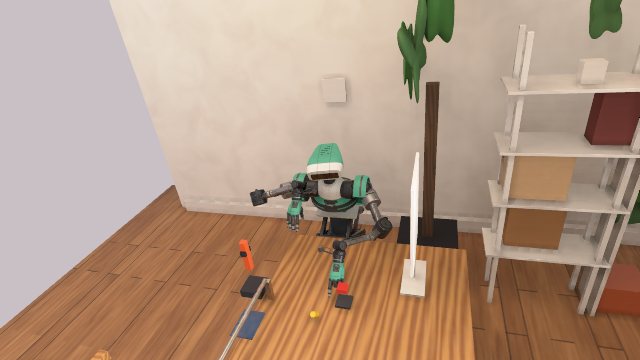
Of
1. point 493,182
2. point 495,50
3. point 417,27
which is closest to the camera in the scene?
point 417,27

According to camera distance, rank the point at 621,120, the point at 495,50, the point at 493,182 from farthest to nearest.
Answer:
the point at 495,50 > the point at 493,182 > the point at 621,120

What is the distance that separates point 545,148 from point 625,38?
108.3cm

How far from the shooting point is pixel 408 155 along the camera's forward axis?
321.3 centimetres

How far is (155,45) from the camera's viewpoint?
336.8 centimetres

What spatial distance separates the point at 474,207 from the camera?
10.783ft

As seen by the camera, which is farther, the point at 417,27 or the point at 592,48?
the point at 592,48

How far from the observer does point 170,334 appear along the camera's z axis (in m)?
2.746

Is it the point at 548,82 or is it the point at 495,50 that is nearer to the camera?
the point at 548,82

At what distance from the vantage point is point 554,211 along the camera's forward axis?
2272 mm

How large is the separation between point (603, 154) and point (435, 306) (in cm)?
120.0

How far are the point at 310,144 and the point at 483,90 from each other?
4.987ft

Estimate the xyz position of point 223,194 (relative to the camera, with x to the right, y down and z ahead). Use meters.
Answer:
(-1.069, 0.161, 4.063)

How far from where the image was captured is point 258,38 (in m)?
3.064

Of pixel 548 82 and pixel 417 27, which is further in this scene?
pixel 548 82

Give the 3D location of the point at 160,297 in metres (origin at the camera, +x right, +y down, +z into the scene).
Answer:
(-1.346, 0.991, 3.095)

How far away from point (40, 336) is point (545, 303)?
3.817 metres

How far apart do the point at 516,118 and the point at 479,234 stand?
162.3 centimetres

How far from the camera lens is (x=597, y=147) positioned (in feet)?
6.554

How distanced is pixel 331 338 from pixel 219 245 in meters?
2.194

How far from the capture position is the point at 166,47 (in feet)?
10.979

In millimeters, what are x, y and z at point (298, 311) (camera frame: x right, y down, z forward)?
(-109, 666, 1859)

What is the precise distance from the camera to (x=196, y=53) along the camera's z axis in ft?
10.802
